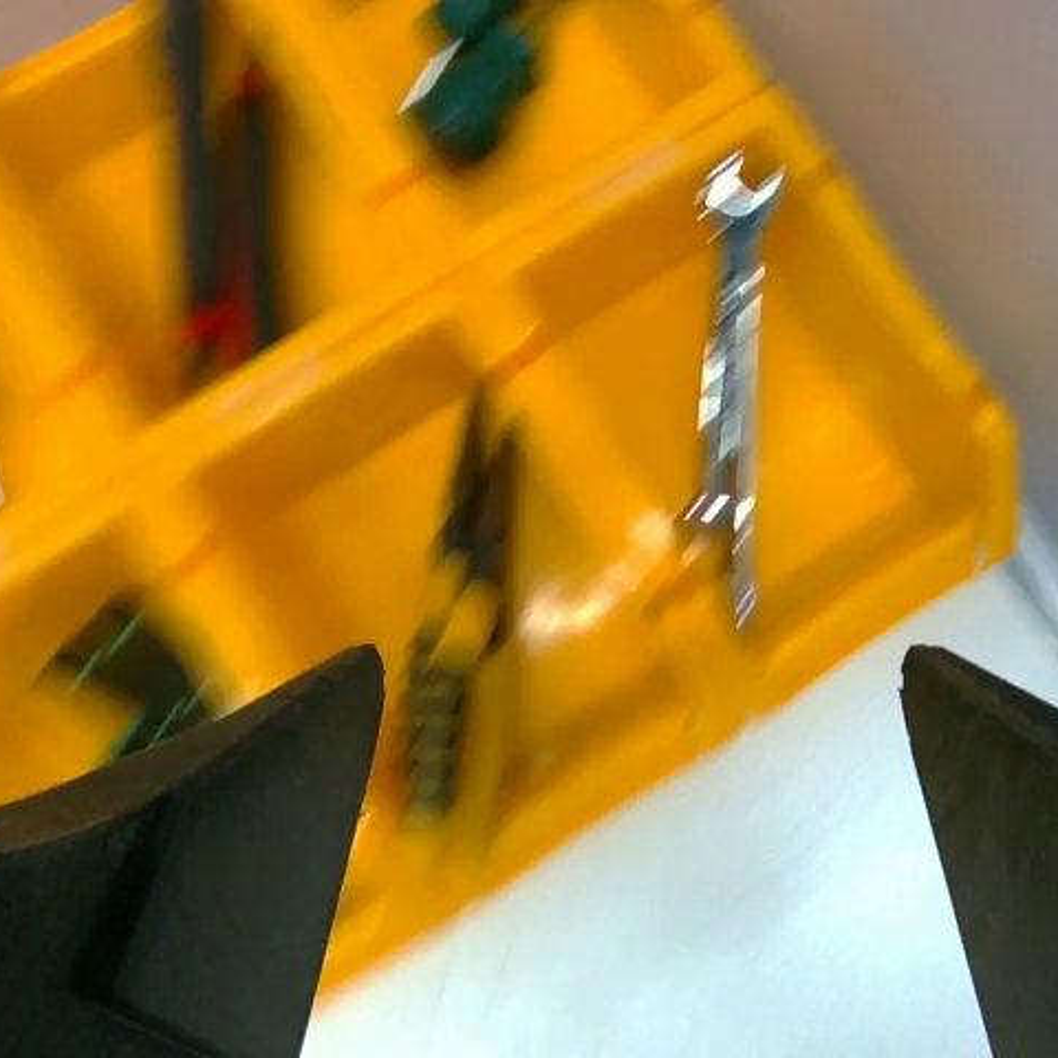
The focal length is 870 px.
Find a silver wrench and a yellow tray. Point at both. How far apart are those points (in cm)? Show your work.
Silver wrench: pixel (724, 505), depth ≈ 32.5 cm
Yellow tray: pixel (265, 505), depth ≈ 32.6 cm
Gap across the image ≈ 17.3 cm
Depth gap = 32.6 - 32.5 = 0.1 cm
Straight-line distance = √(gap across the image² + depth gap²) = √(17.3² + 0.1²) = 17.3 cm
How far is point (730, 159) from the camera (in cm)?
29.1
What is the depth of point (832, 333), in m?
0.332
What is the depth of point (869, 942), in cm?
33.4
